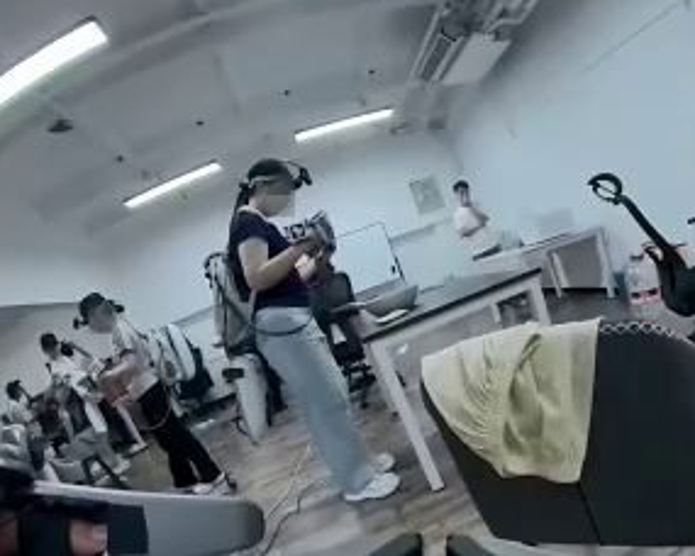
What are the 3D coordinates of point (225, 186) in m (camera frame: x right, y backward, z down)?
(-1.727, -5.368, -1.301)

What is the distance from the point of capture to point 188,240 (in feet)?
17.357

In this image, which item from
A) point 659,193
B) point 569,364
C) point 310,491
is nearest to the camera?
point 569,364

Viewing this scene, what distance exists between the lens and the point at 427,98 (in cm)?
509.3

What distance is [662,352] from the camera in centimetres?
23.7

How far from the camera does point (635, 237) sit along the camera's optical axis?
2529 millimetres

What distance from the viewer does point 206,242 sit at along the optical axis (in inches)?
208.45

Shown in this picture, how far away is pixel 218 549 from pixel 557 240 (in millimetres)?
3412

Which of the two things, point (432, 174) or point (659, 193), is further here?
point (432, 174)

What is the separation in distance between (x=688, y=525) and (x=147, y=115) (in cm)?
487.3

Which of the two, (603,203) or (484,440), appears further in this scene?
(603,203)

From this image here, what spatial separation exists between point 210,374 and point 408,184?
3.966 m

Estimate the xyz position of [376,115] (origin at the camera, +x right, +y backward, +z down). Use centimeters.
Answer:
(29.4, -441.2, -195.0)

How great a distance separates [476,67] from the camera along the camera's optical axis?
381.9 centimetres

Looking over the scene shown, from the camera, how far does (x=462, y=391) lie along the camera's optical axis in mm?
350

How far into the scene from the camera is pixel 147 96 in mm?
3568

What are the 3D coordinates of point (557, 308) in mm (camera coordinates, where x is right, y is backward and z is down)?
(2064, -3265, 247)

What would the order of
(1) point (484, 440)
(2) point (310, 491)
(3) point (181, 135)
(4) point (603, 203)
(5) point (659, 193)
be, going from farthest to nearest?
(3) point (181, 135) > (4) point (603, 203) > (5) point (659, 193) > (2) point (310, 491) > (1) point (484, 440)

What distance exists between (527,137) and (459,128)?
5.718 feet

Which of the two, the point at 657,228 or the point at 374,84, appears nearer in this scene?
the point at 657,228

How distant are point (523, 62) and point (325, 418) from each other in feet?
13.036

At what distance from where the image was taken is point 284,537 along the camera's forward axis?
140.4 cm

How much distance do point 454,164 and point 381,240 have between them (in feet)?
5.539
